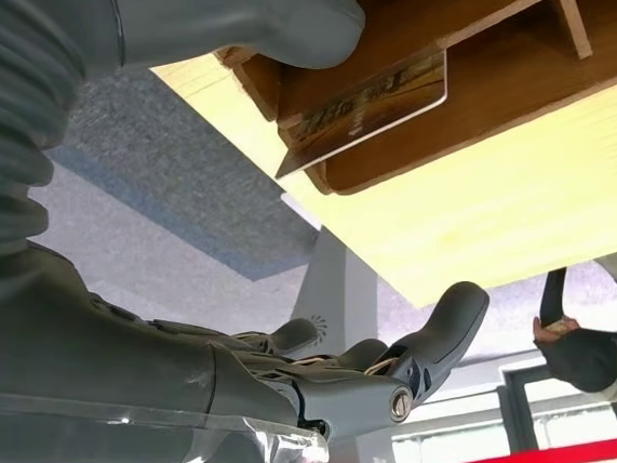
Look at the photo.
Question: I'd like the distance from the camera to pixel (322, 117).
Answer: Around 16.0 cm.

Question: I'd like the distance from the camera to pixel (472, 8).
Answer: Around 14.0 cm.

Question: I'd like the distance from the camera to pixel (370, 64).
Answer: Around 15.8 cm.

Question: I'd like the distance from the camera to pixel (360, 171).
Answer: Around 17.1 cm.

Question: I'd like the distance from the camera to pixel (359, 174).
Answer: Around 17.1 cm.

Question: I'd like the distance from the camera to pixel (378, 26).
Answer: Around 16.7 cm.

